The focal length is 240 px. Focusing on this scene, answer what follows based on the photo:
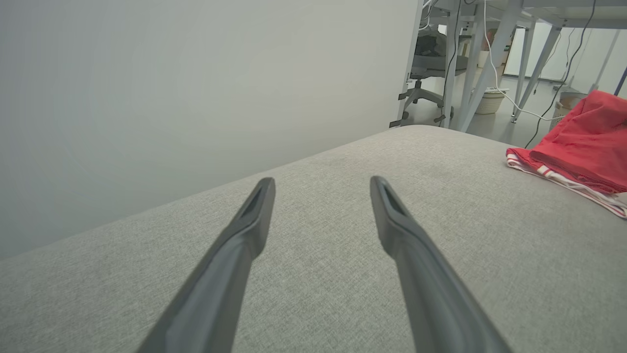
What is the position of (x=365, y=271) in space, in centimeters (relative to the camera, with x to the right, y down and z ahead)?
(4.1, 7.8, 18.2)

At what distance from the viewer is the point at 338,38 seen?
1.736ft

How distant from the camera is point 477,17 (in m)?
1.063

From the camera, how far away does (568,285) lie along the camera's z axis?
0.184m

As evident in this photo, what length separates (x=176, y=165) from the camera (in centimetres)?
44.8

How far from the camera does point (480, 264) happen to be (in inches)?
7.68

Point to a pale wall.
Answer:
(172,88)

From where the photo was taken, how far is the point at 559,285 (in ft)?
0.600

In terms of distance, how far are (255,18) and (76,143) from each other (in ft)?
1.153

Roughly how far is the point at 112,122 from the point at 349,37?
495 millimetres

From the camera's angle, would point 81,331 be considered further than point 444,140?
No

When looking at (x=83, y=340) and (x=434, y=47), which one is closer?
(x=83, y=340)

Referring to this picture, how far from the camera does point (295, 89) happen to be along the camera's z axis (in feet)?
1.712

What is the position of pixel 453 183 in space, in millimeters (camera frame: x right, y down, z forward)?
(189, 20, 315)

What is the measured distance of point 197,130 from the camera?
443 millimetres

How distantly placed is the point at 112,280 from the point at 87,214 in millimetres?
335

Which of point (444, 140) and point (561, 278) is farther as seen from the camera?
point (444, 140)

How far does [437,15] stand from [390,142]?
3.530 ft
